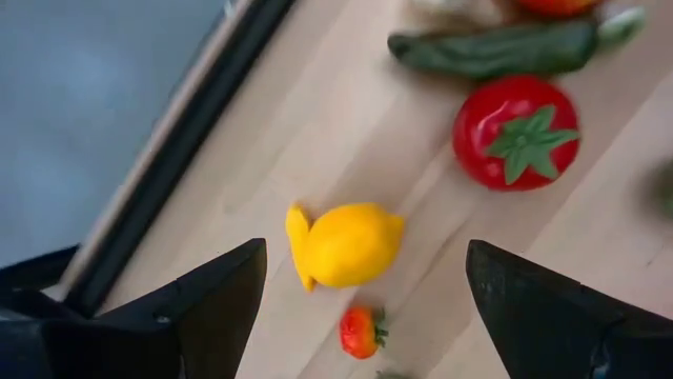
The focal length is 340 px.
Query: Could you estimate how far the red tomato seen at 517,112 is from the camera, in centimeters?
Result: 18.4cm
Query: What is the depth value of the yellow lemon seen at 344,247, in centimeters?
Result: 21.0cm
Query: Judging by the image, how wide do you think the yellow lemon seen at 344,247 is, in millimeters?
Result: 51mm
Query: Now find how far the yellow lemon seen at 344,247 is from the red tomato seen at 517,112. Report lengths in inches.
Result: 4.9in
